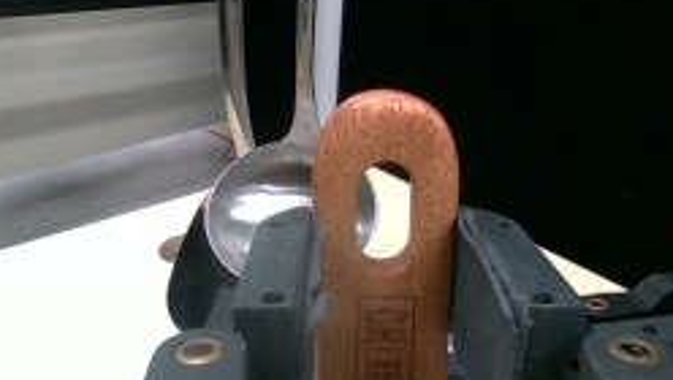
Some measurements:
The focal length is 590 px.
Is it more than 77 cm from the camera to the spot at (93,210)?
Yes

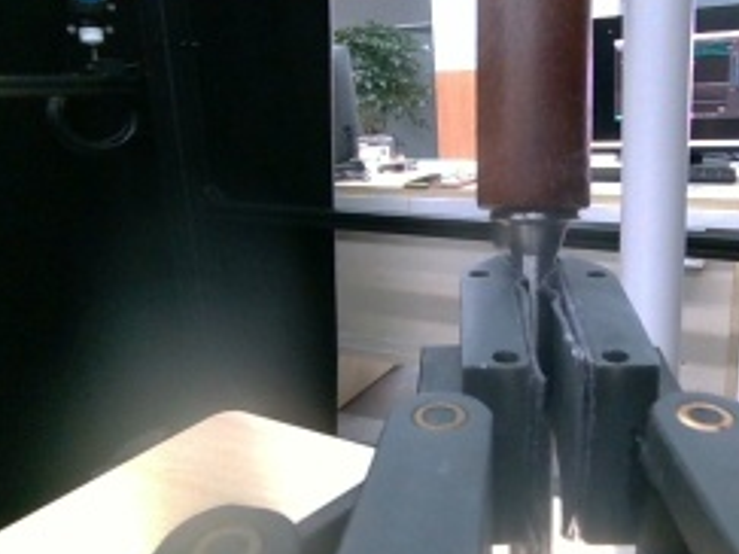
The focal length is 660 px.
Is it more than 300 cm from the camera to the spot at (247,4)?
No

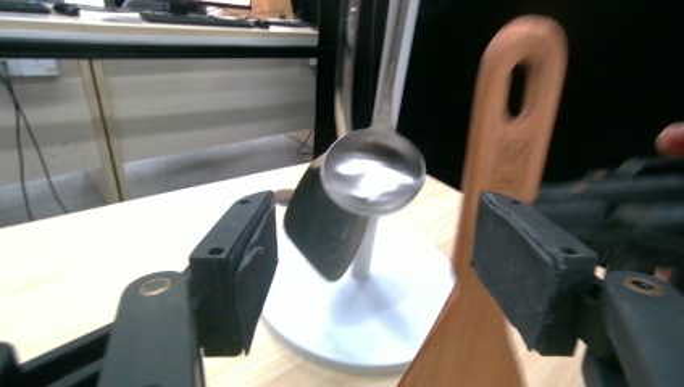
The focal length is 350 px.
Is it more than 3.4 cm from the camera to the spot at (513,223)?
Yes

